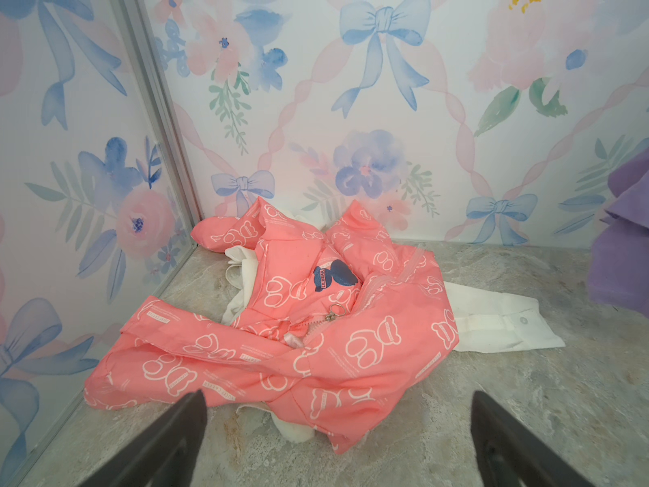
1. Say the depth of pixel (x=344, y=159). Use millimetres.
I'd say 564 mm.
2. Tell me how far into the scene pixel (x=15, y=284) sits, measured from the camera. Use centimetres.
Around 32.6 cm.
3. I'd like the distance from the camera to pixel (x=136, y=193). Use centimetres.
About 50.3 cm.
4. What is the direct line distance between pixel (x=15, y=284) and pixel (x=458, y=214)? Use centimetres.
Estimated: 71.9 cm.
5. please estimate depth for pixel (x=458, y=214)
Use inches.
Its depth is about 23.6 in.
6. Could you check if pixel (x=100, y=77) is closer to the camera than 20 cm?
No.
